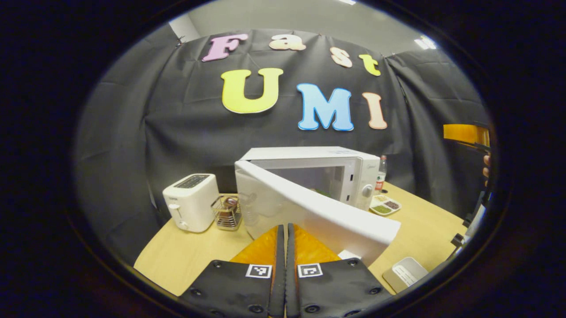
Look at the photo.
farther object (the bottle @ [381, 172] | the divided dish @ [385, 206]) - the bottle
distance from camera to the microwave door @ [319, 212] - 12.6cm
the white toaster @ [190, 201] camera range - 34.0cm
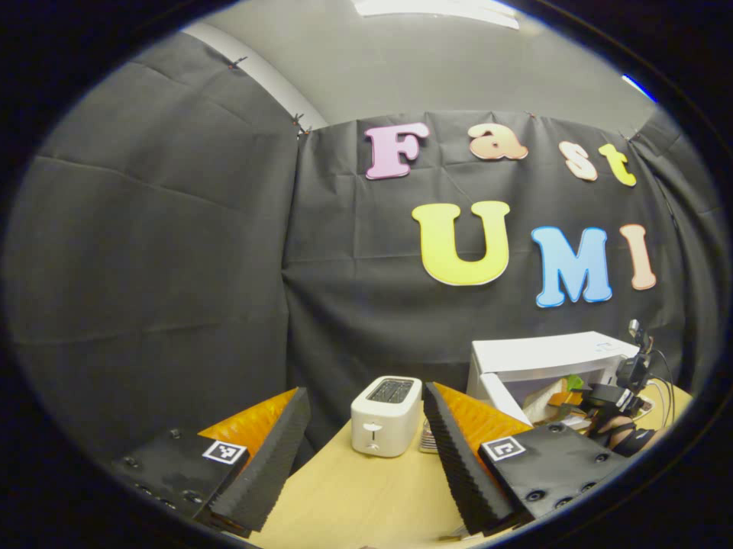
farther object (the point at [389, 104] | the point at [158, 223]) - the point at [389, 104]
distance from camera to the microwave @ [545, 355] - 41.9cm
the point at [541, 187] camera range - 73.8cm
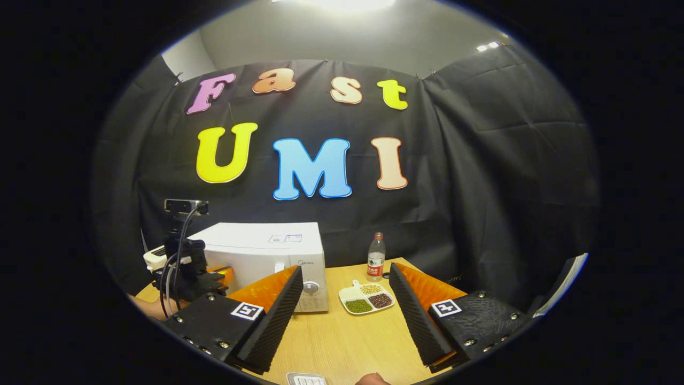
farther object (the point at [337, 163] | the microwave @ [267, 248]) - the point at [337, 163]
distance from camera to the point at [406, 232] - 80.6cm
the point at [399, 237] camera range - 79.9cm
